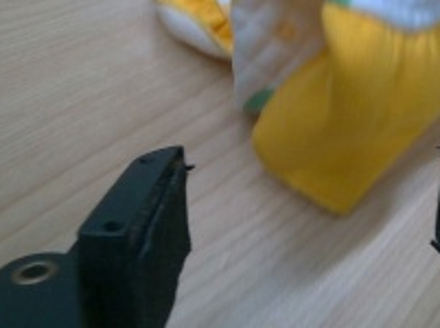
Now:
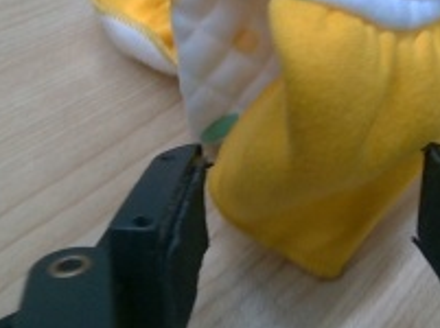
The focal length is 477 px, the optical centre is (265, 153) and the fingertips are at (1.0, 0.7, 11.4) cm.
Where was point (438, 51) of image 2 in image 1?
[432, 48]
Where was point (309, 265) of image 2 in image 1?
[327, 205]
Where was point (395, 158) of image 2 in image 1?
[398, 125]
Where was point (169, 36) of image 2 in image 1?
[218, 24]
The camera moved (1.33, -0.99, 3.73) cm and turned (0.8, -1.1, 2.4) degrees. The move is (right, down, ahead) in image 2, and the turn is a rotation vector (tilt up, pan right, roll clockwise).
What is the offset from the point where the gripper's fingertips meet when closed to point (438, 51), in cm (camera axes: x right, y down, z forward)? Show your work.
Match in image 1: (432, 48)
Lens distortion: small
Corrected for the turn = (432, 48) rotated by (-0.8, 1.1, -2.4) degrees = (437, 47)
Parallax in y = 47 - 51 = -4 px, too small to triangulate
Depth by eye ≈ 8.5 cm
Right of the camera = (x - centre x) * depth / focal length = (438 - 265) * 8.5 / 477 = 3.1 cm
Down from the camera = (y - centre y) * depth / focal length = (51 - 153) * 8.5 / 477 = -1.8 cm
Offset = (right, down, depth) - fingertips = (3.1, -1.8, 8.5) - (1.0, 0.7, 11.4) = (2.1, -2.5, -2.9) cm
Between the fingers? no
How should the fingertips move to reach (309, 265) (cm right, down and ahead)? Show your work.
Match in image 1: (327, 205)
Lens distortion: small
Corrected for the turn = (327, 205) rotated by (-0.8, 1.1, -2.4) degrees = (339, 209)
Parallax in y = 209 - 265 = -56 px
Pixels from centre = 209 - 153 = 56 px
Depth = (focal length * move down - pixels from centre * move ahead) / parallax = (477 * (-0.99) - 56 * 3.73) / (-56) = (-472.23 - 208.88) / (-56) = -681.11 / (-56) = 12.2 cm
Right of the camera = (x - centre x) * depth / focal length = (309 - 265) * 12.2 / 477 = 1.1 cm
Down from the camera = (y - centre y) * depth / focal length = (265 - 153) * 12.2 / 477 = 2.9 cm
Offset = (right, down, depth) - fingertips = (1.1, 2.9, 12.2) - (1.0, 0.7, 11.4) = (0.1, 2.2, 0.8) cm
Between the fingers? no
